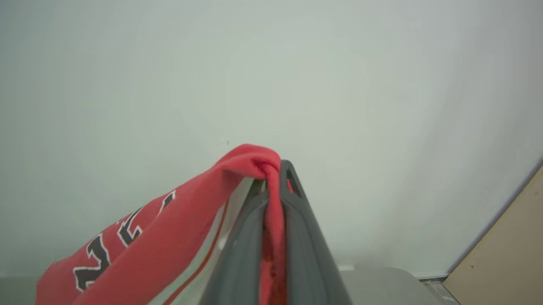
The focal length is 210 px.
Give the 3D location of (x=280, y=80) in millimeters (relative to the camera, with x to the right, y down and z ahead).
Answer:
(24, -146, 456)

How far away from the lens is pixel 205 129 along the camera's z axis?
465 mm

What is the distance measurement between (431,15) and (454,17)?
0.068 m

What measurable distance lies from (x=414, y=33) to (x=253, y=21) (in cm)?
37.6

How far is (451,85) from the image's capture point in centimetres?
54.6

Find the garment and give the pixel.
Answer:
[169,237]

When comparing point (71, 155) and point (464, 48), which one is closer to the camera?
point (71, 155)

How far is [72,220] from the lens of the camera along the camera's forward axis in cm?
47.8

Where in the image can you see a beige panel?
(509, 246)

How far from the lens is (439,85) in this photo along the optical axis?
541 mm

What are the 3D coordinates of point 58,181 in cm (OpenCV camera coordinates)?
(-46.1, 7.6, 43.3)

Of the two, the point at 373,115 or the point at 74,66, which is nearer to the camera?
the point at 74,66

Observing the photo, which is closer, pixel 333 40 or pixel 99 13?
pixel 99 13

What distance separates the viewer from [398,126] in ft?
1.897

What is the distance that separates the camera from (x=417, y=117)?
577 mm

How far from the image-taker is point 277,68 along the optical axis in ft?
1.457

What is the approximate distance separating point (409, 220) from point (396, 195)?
157 mm

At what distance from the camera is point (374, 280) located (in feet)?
2.119

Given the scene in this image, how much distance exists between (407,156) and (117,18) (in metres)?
0.794
